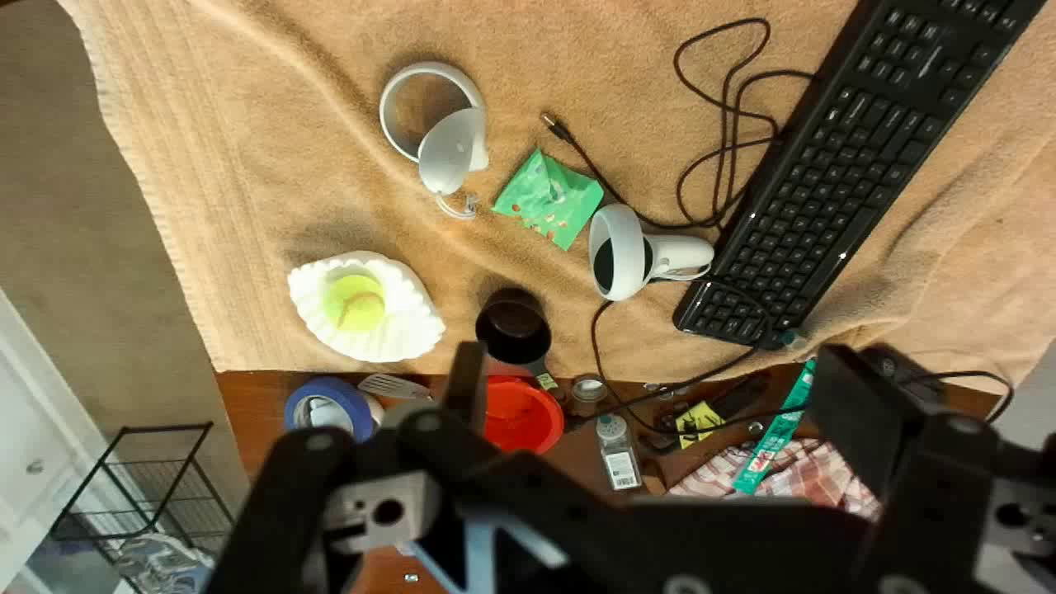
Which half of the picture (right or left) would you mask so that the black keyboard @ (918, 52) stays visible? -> left
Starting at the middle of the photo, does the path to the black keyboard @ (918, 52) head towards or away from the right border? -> towards
